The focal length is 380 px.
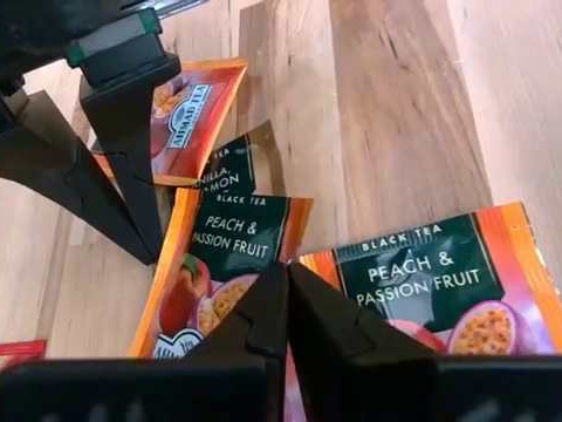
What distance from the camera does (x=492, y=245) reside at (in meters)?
0.112

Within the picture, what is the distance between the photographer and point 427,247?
0.117m

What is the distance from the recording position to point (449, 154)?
128 millimetres

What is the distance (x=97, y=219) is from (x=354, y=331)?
99 mm

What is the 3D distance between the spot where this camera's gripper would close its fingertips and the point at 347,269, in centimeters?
2.2

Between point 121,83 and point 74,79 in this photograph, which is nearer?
point 121,83

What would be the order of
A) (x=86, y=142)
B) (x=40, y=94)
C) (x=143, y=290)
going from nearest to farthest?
(x=40, y=94) → (x=143, y=290) → (x=86, y=142)

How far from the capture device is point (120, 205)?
0.132 m

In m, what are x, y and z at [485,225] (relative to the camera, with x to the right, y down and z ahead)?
(0.060, 0.004, 0.114)

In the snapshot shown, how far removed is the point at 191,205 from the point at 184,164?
2.0cm

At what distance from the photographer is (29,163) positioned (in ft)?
0.340

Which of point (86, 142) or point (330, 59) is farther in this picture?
point (86, 142)

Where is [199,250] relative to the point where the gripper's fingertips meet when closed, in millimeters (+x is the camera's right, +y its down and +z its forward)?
(-33, -5, 25)

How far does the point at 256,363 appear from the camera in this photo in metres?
0.034

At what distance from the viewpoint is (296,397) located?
0.112 metres

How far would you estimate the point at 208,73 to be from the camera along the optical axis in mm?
174

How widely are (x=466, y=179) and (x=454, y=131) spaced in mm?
18

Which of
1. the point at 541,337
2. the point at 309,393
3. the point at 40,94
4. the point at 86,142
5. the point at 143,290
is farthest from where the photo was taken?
the point at 86,142

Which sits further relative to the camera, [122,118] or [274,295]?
[122,118]

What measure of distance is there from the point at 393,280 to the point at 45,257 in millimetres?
161

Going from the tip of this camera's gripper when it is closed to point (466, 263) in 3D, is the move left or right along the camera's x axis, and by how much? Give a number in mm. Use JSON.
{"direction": "right", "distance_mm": 50}

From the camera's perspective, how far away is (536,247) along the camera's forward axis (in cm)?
11.0

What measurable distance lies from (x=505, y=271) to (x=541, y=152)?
0.129ft

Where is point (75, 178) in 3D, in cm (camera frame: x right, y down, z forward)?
(-6.5, -1.0, 11.5)

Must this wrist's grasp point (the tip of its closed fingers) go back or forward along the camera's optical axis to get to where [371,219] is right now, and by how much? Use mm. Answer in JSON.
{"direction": "forward", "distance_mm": 20}

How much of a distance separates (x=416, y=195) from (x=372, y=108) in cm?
3.8

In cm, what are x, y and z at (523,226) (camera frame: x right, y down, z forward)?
(6.9, 0.5, 11.2)
